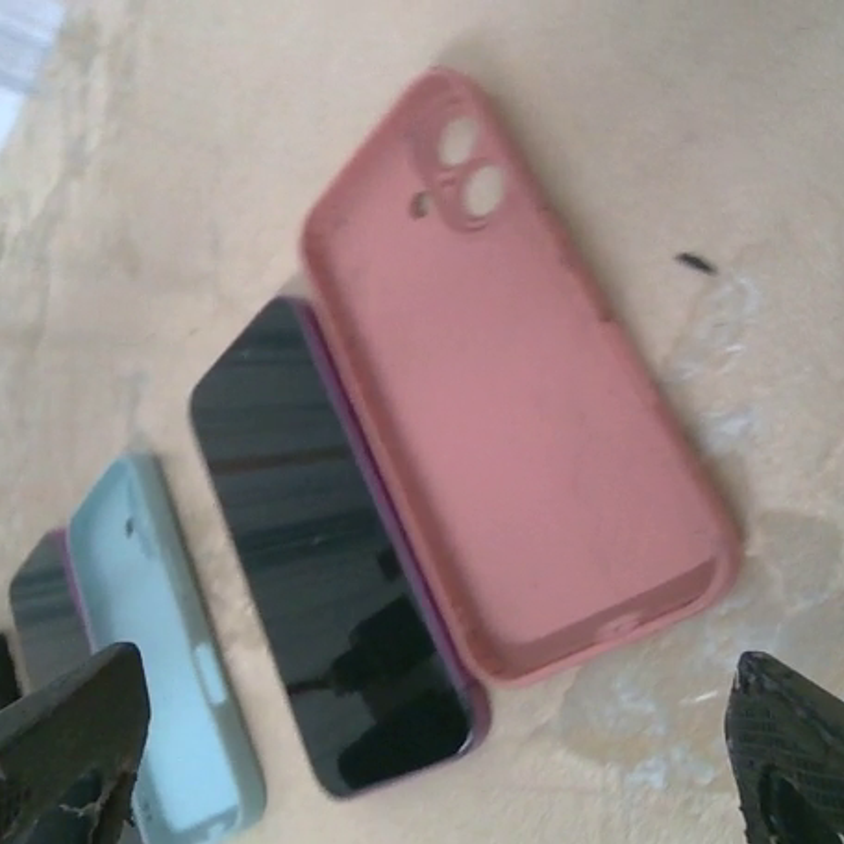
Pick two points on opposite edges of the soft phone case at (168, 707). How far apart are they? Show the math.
Actual size ≈ 15.1 cm
Edges: (95, 486), (213, 840)
Size in pixels = √((213 - 95)² + (840 - 486)²) = 373 px
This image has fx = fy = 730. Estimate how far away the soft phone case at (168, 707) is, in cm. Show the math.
Depth = focal length × actual size / size in pixels = 730 × 15.1 / 373 = 29.6 cm
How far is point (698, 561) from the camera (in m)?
0.156
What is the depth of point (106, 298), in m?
0.324
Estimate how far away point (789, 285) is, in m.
0.145
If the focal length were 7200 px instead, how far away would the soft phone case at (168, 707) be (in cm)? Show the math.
Depth = focal length × actual size / size in pixels = 7200 × 15.1 / 373 = 291.5 cm
